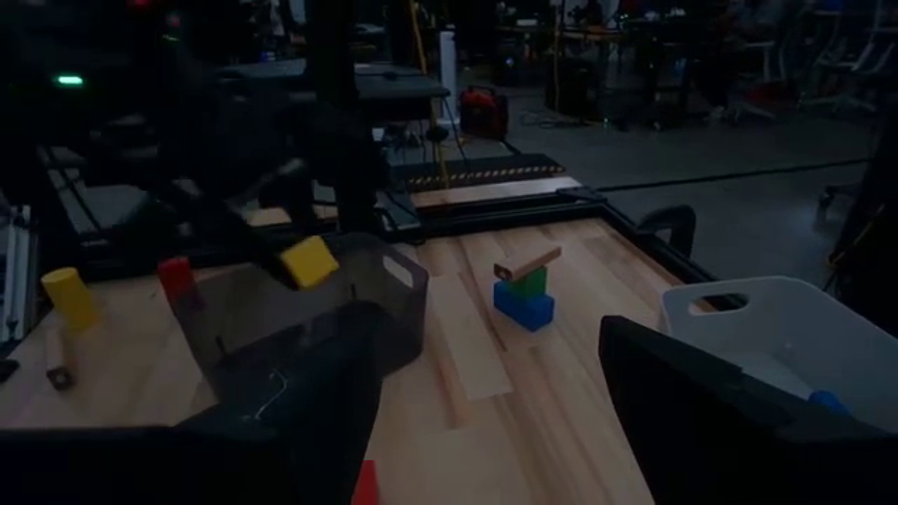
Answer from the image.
[request] Checking alignment with the cube located at (310, 260): does the arm go left or right?
[reply] Left
[request] How far ahead of the fingertips is the cube located at (310, 260), measured along the gripper's pointing direction, in metres?
[reply] 0.227 m
